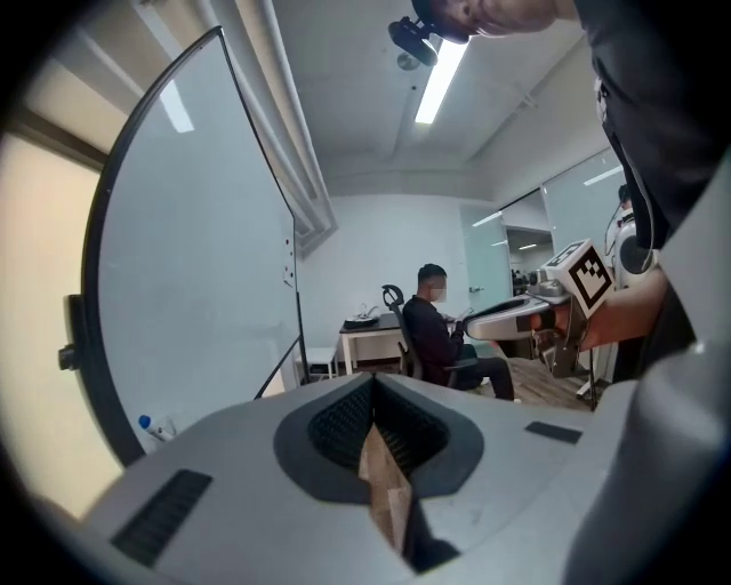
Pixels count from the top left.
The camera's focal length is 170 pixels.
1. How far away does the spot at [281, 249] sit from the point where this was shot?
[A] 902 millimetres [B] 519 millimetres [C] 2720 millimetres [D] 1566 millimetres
A
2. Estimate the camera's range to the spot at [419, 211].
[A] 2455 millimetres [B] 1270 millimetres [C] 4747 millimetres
A
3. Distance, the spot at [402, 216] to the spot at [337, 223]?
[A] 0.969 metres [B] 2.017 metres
A
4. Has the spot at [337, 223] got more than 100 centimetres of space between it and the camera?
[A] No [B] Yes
B
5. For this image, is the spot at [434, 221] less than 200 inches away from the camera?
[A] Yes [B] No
A
